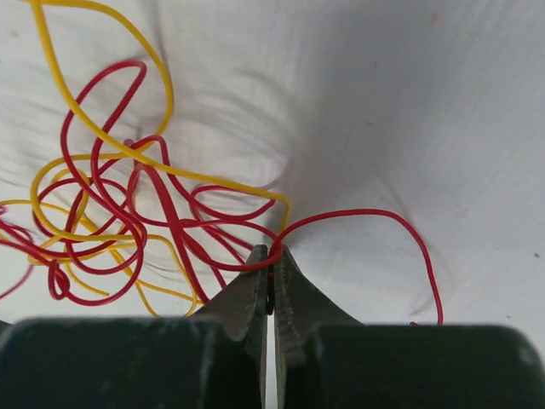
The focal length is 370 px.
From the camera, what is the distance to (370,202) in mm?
127

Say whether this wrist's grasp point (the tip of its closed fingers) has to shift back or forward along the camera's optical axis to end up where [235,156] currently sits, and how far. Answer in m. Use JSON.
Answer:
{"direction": "back", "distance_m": 0.019}

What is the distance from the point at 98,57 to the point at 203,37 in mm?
39

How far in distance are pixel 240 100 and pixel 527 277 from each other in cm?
11.8

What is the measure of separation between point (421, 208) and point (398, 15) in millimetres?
61

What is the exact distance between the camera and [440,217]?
0.123m

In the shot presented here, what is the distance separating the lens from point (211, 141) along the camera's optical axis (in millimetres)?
129

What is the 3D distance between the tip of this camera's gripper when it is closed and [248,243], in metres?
0.012

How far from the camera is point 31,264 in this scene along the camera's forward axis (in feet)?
0.760

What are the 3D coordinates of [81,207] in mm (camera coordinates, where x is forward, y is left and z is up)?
(167, 87, -1)

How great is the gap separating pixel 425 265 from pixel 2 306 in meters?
0.322

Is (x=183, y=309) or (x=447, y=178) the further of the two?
(x=183, y=309)

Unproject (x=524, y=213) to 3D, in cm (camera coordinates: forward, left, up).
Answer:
(11.4, -7.9, -0.3)

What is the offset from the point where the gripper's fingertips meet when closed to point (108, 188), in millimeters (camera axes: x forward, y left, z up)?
(6, 69, 26)

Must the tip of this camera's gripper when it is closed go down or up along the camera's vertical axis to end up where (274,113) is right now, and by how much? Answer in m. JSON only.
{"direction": "up", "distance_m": 0.047}

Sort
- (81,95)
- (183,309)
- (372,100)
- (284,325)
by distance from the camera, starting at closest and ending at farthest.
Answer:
(284,325)
(372,100)
(81,95)
(183,309)

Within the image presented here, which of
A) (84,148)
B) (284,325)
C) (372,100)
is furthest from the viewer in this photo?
(84,148)

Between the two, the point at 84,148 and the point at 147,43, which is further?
the point at 84,148

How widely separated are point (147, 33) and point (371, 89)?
6.7 cm

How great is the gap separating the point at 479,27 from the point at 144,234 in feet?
0.465

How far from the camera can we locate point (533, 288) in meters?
0.133

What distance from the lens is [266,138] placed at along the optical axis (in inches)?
4.78

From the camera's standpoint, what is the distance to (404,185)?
119 mm

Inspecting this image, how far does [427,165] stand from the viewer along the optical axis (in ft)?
0.367

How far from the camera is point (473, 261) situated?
0.432 feet

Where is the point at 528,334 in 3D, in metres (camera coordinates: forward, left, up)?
(0.150, -0.106, -0.054)

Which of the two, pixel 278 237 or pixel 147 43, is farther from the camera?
pixel 278 237
